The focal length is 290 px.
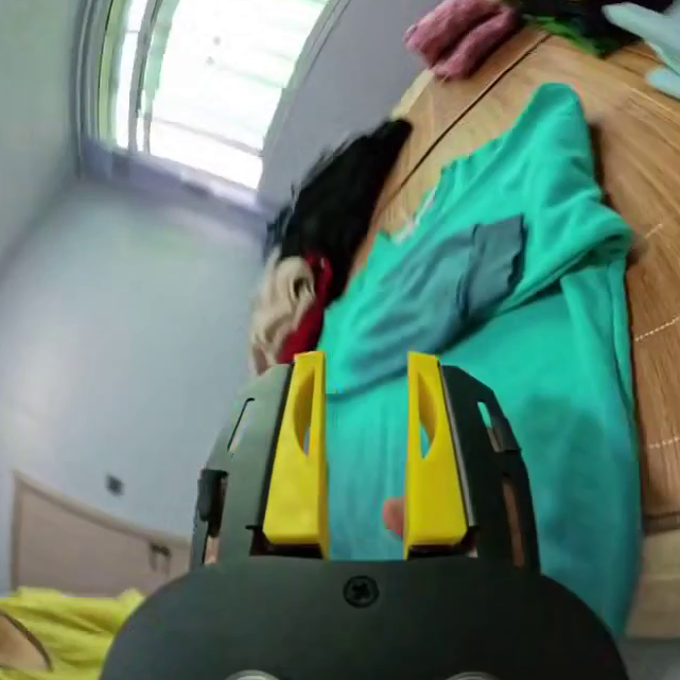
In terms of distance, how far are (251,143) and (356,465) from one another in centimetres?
377.6

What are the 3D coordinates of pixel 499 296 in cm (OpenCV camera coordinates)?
(18.6, -5.4, 31.3)

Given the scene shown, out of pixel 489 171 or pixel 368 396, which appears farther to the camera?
pixel 368 396

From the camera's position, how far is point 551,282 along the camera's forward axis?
269 millimetres

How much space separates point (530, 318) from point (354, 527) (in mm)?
448

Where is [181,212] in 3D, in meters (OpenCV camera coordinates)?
(-2.055, -1.659, 3.360)

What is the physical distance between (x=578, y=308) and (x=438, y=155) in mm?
722

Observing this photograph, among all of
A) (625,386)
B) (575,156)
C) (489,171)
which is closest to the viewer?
(625,386)

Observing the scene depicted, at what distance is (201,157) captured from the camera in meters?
3.179

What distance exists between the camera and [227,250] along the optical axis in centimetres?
347.2

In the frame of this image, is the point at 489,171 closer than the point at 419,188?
Yes

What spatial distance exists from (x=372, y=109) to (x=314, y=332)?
254.3 cm

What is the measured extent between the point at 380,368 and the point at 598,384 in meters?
0.412

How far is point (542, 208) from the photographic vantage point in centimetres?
26.0

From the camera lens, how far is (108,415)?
7.275 ft

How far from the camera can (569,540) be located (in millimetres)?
153

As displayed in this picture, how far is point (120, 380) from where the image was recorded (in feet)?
7.851

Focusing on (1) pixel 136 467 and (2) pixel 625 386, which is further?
(1) pixel 136 467

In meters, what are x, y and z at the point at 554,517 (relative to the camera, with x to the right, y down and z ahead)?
(0.178, 0.146, 0.176)

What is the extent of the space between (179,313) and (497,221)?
10.593ft

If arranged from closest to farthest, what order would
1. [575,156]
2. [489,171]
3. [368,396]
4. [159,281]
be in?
[575,156] → [489,171] → [368,396] → [159,281]

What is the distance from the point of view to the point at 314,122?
2560 mm

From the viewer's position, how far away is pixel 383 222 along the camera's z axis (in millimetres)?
928
